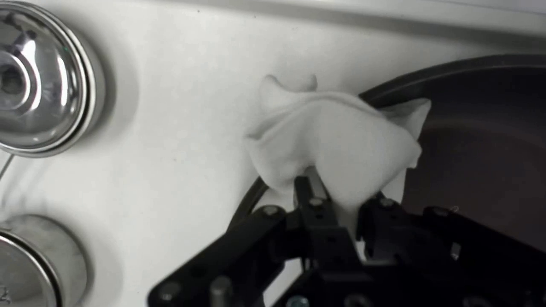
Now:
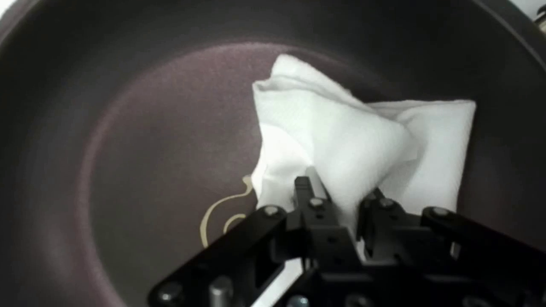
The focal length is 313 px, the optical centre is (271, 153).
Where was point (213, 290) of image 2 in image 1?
on the gripper
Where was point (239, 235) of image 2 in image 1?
on the gripper
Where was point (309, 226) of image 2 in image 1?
on the gripper
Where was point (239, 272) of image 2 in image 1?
on the gripper
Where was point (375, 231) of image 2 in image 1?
on the gripper
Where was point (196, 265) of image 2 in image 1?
on the gripper
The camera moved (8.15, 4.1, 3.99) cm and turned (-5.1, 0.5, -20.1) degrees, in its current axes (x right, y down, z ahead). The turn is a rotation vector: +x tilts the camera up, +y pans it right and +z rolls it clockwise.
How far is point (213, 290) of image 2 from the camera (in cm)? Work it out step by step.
In image 1: it moves with the camera, so can't triangulate
Depth by eye ≈ 8.6 cm
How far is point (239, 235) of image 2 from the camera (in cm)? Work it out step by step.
In image 1: it moves with the camera, so can't triangulate
Depth by eye ≈ 10.7 cm
